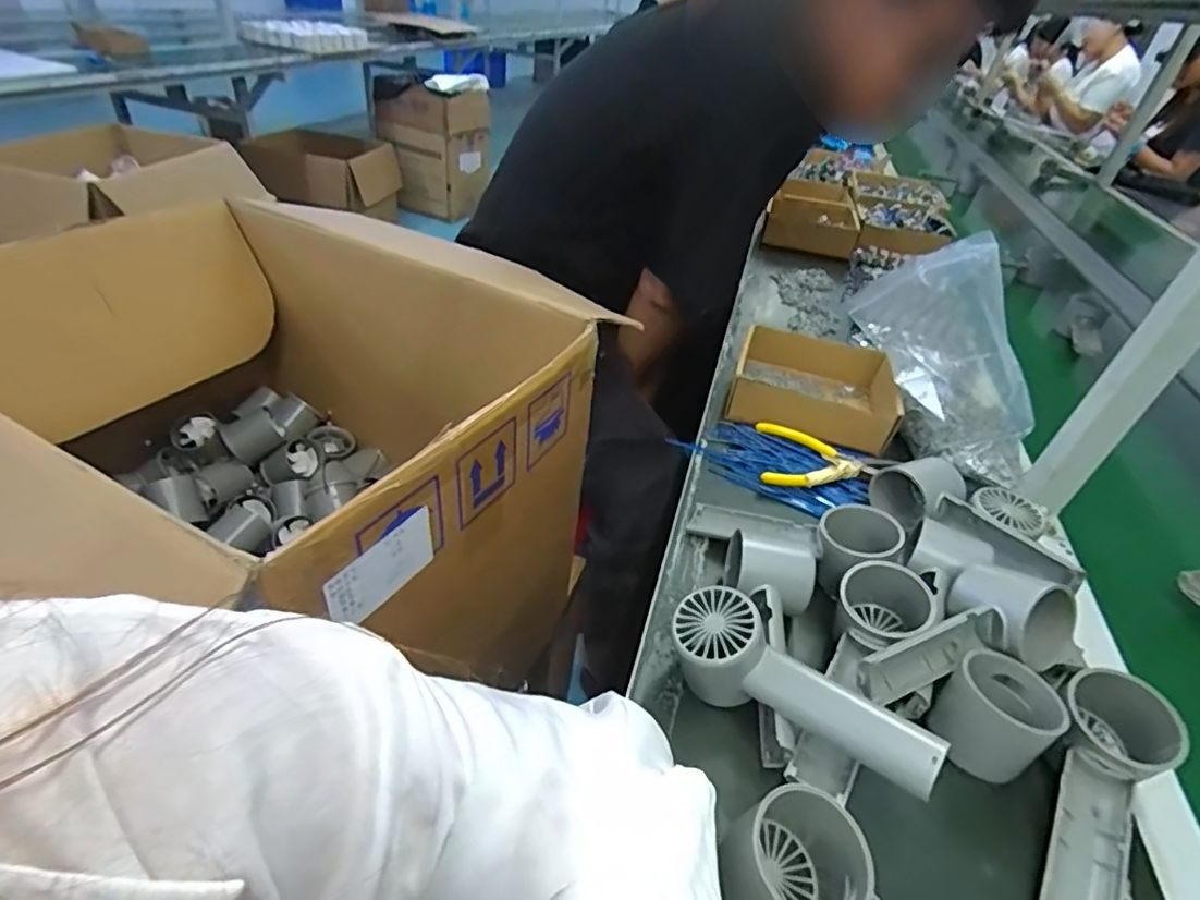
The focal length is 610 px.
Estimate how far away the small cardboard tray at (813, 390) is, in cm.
66.1
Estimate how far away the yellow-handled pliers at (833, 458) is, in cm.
57.8
